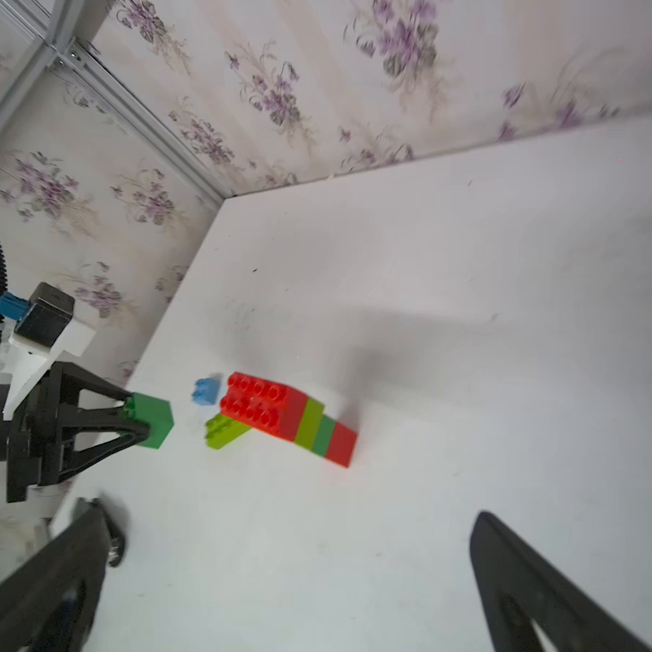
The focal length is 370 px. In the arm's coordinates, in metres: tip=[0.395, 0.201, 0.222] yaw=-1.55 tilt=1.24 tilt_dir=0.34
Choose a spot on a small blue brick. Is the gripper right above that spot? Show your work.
Small blue brick: at (206, 390)
Spot straight below the gripper: (526, 588)
Offset right in the picture ≈ -0.319 m
Offset up in the picture ≈ 0.225 m
Picture right, in the arm's axes = (cos(yaw), sin(yaw)) = (cos(-1.55), sin(-1.55)) = (0.021, -1.000)
Picture up, in the arm's axes = (-sin(yaw), cos(yaw)) = (1.000, 0.021)
Move = offset right * picture right + offset up * picture up = -0.319 * (0.021, -1.000) + 0.225 * (1.000, 0.021) = (0.218, 0.324) m
Target = tip + move = (0.395, 0.201) + (0.218, 0.324) = (0.613, 0.525) m
Distance to move = sqrt(0.218^2 + 0.324^2) = 0.391 m
Lined up (within 0.02 m)? 0.391 >= 0.02, so no
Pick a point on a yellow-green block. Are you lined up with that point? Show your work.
Yellow-green block: at (314, 408)
Spot straight below the gripper: (526, 588)
Offset right in the picture ≈ -0.080 m
Offset up in the picture ≈ 0.101 m
Picture right, in the arm's axes = (cos(yaw), sin(yaw)) = (cos(-1.55), sin(-1.55)) = (0.021, -1.000)
Picture up, in the arm's axes = (-sin(yaw), cos(yaw)) = (1.000, 0.021)
Move = offset right * picture right + offset up * picture up = -0.080 * (0.021, -1.000) + 0.101 * (1.000, 0.021) = (0.099, 0.082) m
Target = tip + move = (0.395, 0.201) + (0.099, 0.082) = (0.494, 0.283) m
Distance to move = sqrt(0.099^2 + 0.082^2) = 0.129 m
Lined up (within 0.02 m)? 0.129 >= 0.02, so no
